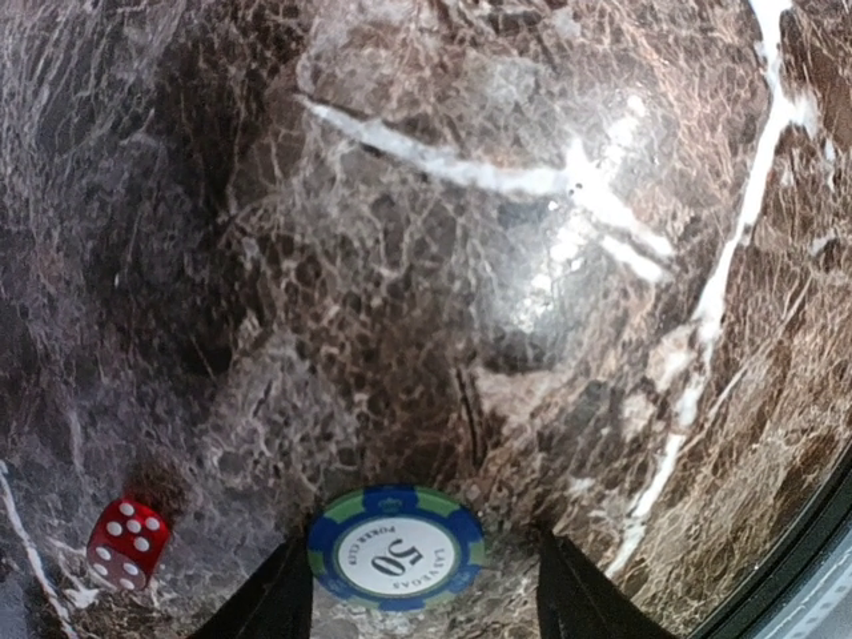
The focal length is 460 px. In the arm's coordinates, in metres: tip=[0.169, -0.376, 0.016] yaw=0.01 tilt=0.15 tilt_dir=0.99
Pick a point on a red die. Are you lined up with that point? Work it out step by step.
Red die: pixel (128, 539)
Going straight down, the gripper lands at: (425, 563)
Offset right in the picture ≈ -0.064 m
Offset up in the picture ≈ 0.013 m
Picture right, in the arm's axes = (cos(yaw), sin(yaw)) = (cos(0.01), sin(0.01)) = (1.000, 0.010)
Picture up, in the arm's axes = (-sin(yaw), cos(yaw)) = (-0.010, 1.000)
Move = offset right × picture right + offset up × picture up = -0.064 × (1.000, 0.010) + 0.013 × (-0.010, 1.000) = (-0.064, 0.012) m
New position = tip + move = (0.169, -0.376) + (-0.064, 0.012) = (0.105, -0.364) m
Length of the move = √((-0.064)² + 0.012²) = 0.065 m
Lined up (within 0.02 m)? 0.065 ≥ 0.02, so no
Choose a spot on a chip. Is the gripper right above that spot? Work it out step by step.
Chip: pixel (397, 549)
Going straight down, the gripper lands at: (425, 563)
Offset right in the picture ≈ -0.006 m
Offset up in the picture ≈ 0.005 m
Picture right, in the arm's axes = (cos(yaw), sin(yaw)) = (cos(0.01), sin(0.01)) = (1.000, 0.010)
Picture up, in the arm's axes = (-sin(yaw), cos(yaw)) = (-0.010, 1.000)
Move = offset right × picture right + offset up × picture up = -0.006 × (1.000, 0.010) + 0.005 × (-0.010, 1.000) = (-0.006, 0.005) m
New position = tip + move = (0.169, -0.376) + (-0.006, 0.005) = (0.163, -0.371) m
Length of the move = √((-0.006)² + 0.005²) = 0.008 m
Lined up (within 0.02 m)? 0.008 < 0.02, so yes
